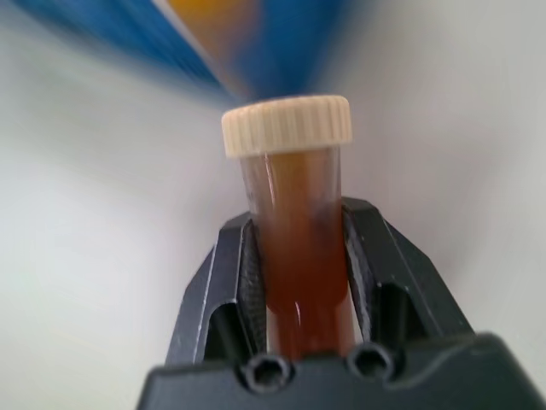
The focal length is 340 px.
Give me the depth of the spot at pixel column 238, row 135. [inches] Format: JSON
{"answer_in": 3.1}
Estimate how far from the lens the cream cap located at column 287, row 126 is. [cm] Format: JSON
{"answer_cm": 7.4}
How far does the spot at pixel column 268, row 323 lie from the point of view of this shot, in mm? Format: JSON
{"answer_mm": 90}
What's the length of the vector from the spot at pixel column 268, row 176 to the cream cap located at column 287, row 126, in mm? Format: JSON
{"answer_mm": 12}
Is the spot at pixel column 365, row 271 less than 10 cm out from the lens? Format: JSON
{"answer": true}
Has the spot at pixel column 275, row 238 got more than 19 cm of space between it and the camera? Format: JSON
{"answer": false}
